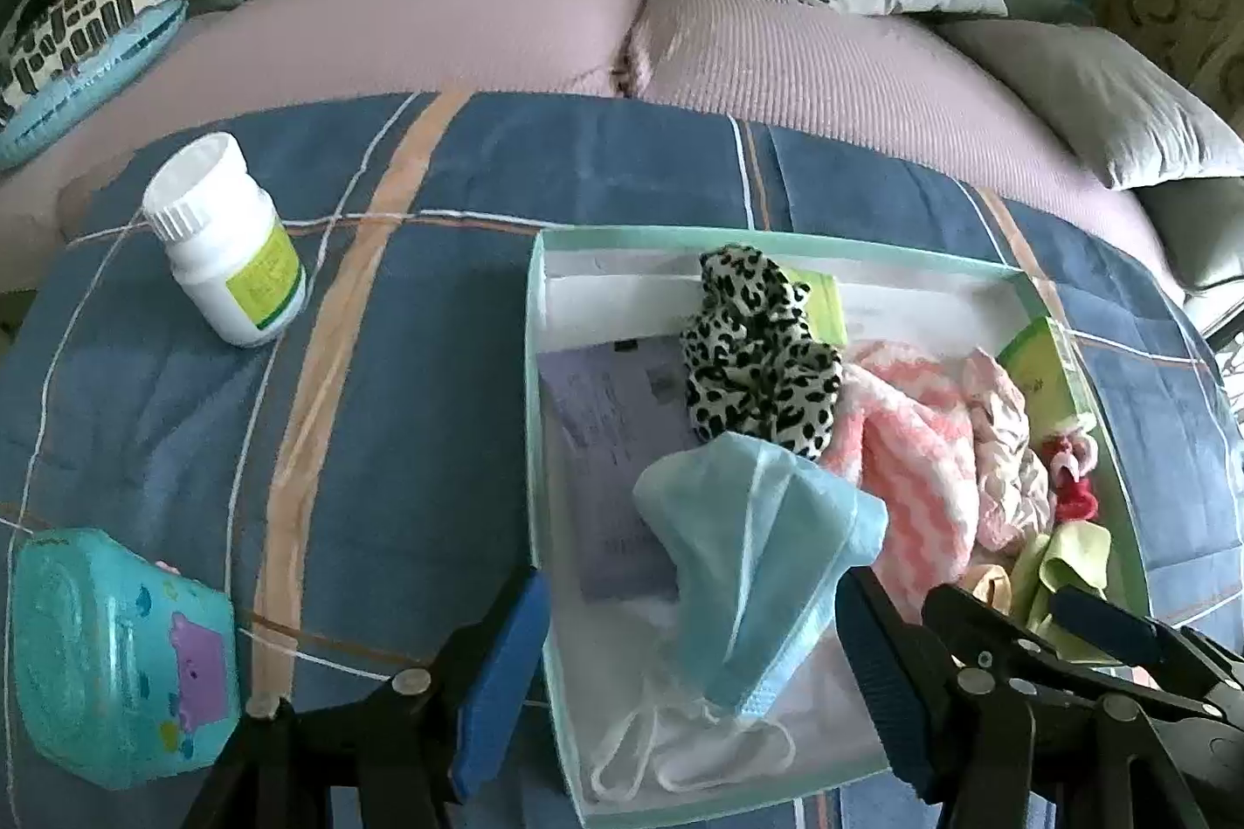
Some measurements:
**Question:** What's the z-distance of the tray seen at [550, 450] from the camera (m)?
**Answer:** 0.195 metres.

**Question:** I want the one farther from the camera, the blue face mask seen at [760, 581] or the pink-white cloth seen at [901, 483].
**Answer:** The pink-white cloth.

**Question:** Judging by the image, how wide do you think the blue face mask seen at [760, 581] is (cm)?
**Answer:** 7.0 centimetres.

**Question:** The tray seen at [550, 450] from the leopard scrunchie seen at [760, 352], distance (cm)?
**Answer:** 8.5 centimetres.

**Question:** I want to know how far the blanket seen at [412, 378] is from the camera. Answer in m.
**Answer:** 0.204 metres.

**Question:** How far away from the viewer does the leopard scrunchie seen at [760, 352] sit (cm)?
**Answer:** 19.2 centimetres.

